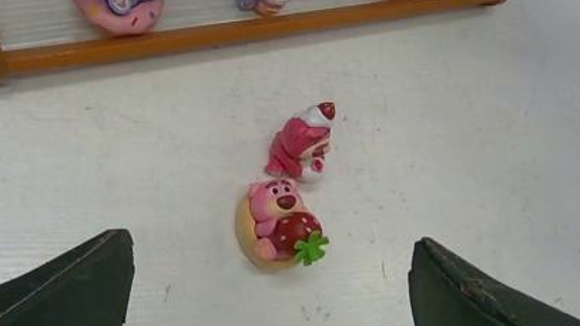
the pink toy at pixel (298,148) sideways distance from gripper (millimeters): right: 9
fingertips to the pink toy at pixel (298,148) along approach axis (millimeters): 180
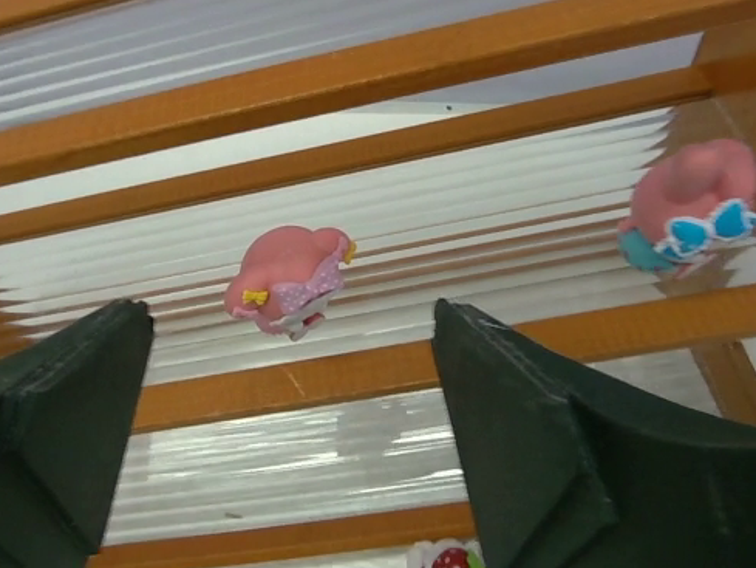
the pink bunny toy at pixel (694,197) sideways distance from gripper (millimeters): right: 149
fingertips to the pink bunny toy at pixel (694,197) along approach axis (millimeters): 63
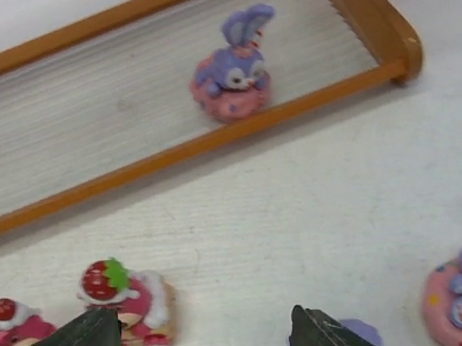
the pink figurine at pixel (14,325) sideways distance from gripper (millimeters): left: 101
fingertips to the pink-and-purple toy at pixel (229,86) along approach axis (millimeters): 201
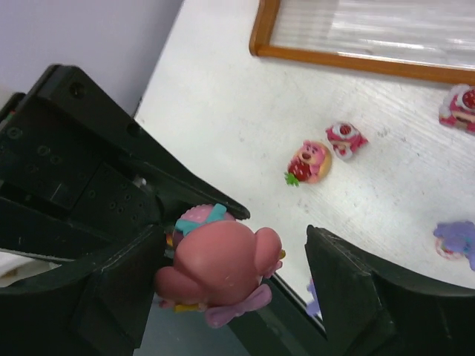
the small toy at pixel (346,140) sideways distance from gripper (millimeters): right: 140
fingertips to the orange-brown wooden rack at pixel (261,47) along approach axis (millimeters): 369
